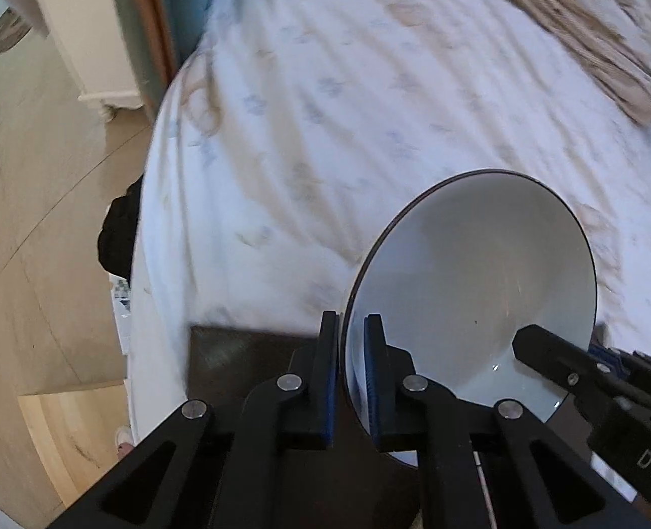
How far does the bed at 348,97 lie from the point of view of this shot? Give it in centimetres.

25.7 centimetres

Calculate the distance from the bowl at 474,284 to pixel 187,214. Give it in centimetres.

18.7 centimetres

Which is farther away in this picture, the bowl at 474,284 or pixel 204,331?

pixel 204,331

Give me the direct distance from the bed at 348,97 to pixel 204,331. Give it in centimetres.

23.1 centimetres

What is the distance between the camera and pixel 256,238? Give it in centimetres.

21.7 centimetres

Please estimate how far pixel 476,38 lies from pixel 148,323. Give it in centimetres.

54.1 centimetres

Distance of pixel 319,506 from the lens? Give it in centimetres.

18.7 centimetres

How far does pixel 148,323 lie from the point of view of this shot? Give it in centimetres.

19.5 centimetres

